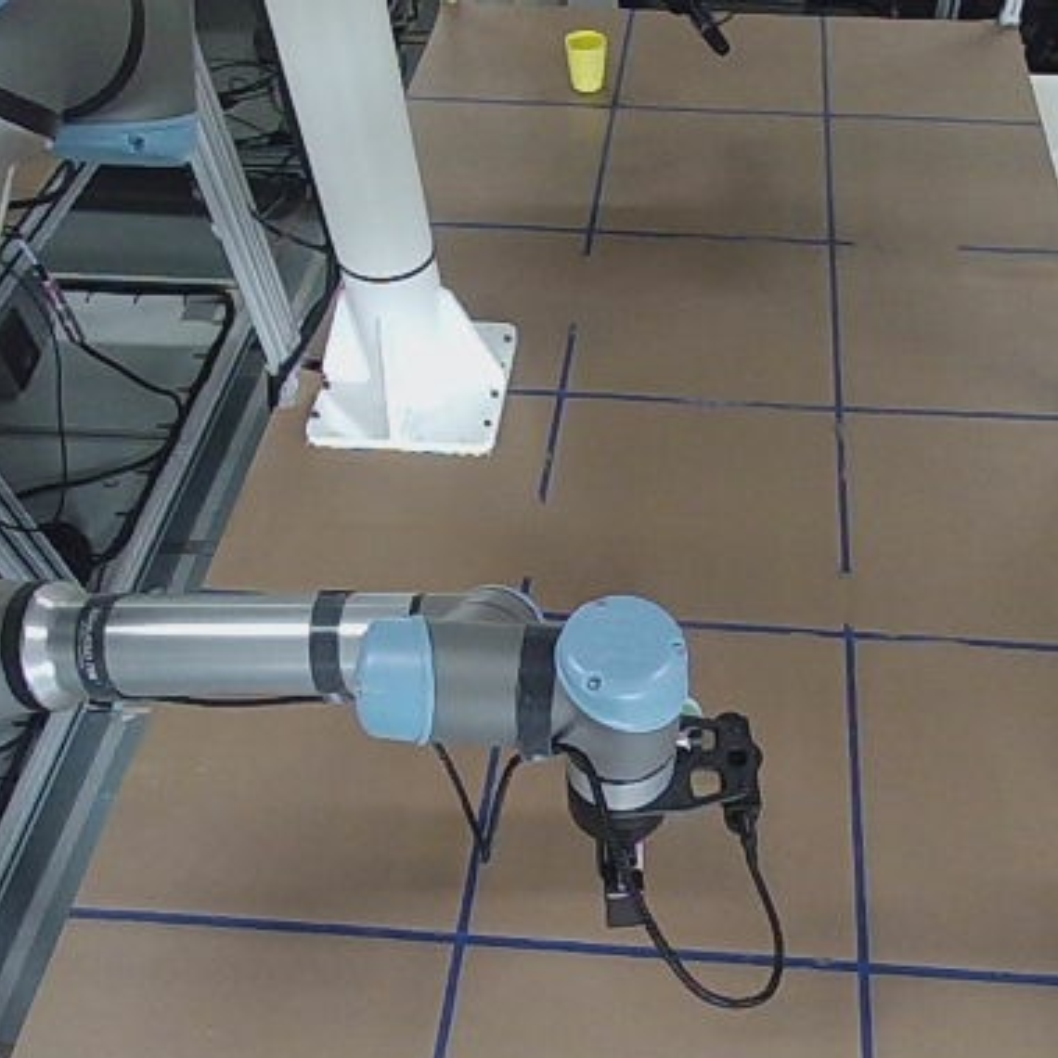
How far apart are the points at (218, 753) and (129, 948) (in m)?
0.225
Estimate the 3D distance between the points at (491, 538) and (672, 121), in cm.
106.9
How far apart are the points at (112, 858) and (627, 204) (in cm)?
131.5
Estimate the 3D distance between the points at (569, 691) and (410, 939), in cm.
54.8
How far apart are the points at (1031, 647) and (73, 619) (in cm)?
99.6
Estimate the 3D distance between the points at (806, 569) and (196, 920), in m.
0.798
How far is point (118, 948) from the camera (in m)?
1.018
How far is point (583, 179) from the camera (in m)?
1.806
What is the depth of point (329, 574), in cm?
129.5
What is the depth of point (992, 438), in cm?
144.1
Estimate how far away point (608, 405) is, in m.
1.472
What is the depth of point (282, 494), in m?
1.368
